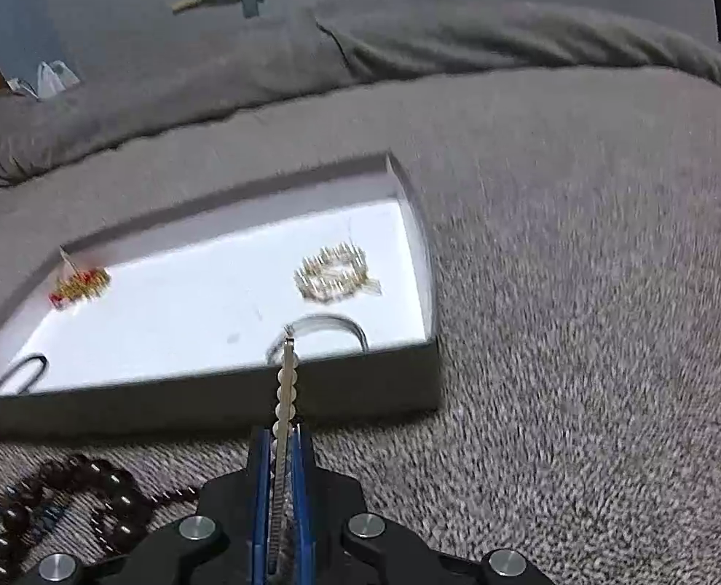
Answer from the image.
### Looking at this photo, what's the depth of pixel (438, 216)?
0.288 meters

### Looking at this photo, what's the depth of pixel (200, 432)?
0.173 meters

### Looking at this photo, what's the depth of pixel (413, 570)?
0.062 meters

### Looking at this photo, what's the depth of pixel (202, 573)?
0.061 meters

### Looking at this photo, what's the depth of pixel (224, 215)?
0.321 meters

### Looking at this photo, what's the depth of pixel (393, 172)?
0.296 meters

